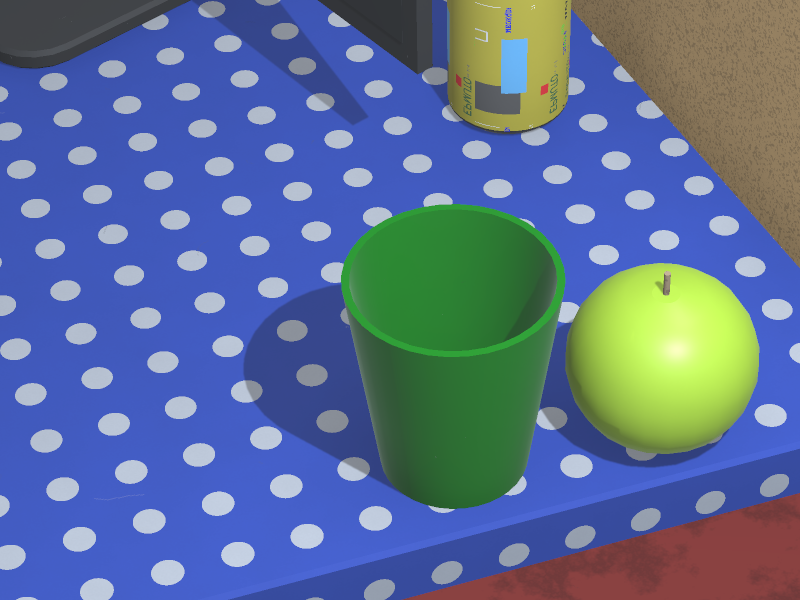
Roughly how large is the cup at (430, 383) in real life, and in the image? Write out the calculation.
Real size ≈ 11.4 cm
Opposite edges: (407, 496), (469, 205)
Apparent size = √((469 − 407)² + (496 − 205)²) = 298 px
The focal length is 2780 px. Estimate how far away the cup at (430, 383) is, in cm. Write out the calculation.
Depth = focal length × real size ÷ apparent size = 2780 × 11.4 ÷ 298 = 106.3 cm
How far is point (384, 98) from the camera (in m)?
1.228
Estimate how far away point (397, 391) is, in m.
1.003
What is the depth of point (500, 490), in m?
1.050
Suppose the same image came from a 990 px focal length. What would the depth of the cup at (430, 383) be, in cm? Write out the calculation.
Depth = focal length × real size ÷ apparent size = 990 × 11.4 ÷ 298 = 37.9 cm
